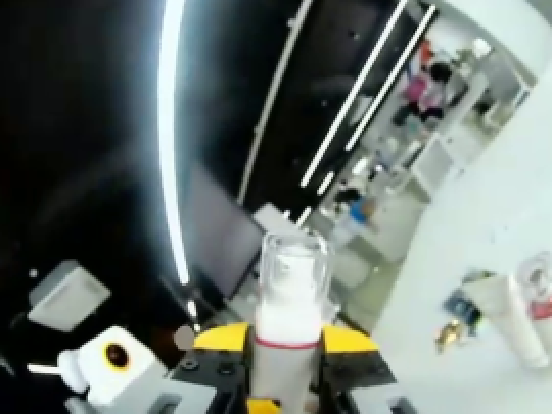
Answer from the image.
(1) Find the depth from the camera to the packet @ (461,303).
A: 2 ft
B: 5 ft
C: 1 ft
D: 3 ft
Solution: C
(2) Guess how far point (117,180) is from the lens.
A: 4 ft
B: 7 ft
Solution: B
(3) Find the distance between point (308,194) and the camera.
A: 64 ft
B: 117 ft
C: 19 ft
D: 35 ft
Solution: C
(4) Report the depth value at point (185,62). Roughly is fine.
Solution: 6 ft
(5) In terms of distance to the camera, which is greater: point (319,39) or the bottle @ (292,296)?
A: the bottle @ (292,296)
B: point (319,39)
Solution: B
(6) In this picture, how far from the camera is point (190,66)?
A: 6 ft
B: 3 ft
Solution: A
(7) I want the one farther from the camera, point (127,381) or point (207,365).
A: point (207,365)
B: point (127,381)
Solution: B
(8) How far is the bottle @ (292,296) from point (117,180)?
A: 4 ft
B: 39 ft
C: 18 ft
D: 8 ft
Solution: D
